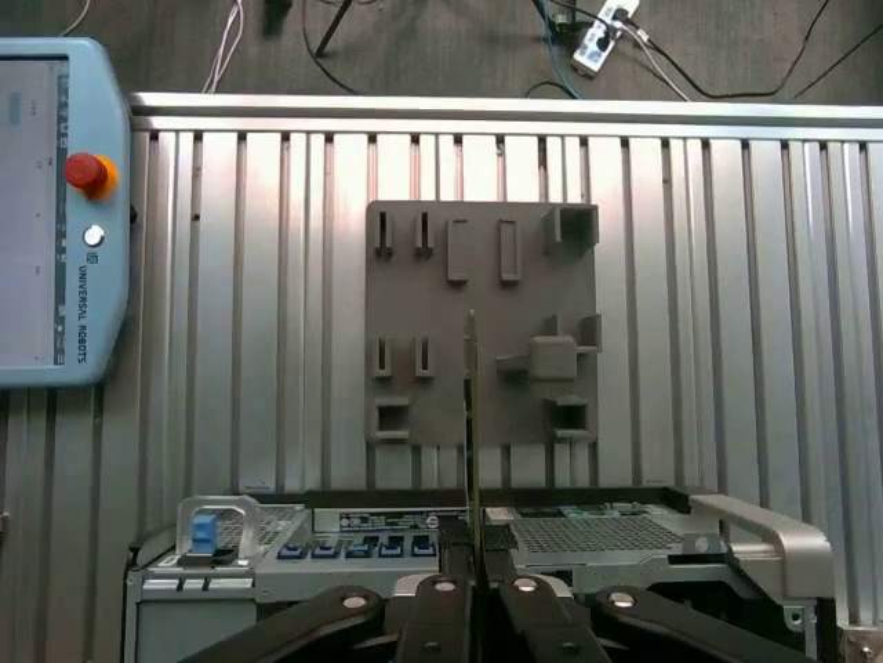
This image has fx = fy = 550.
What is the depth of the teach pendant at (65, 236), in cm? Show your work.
Real span ~ 29.0 cm
Edges: (65, 39), (65, 386)
Span in the image = 386 - 39 = 347 px
Depth = focal length * real span / span in the image = 550 * 29.0 / 347 = 46.0 cm
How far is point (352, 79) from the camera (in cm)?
137.3
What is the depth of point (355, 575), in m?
0.31
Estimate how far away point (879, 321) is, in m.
0.51
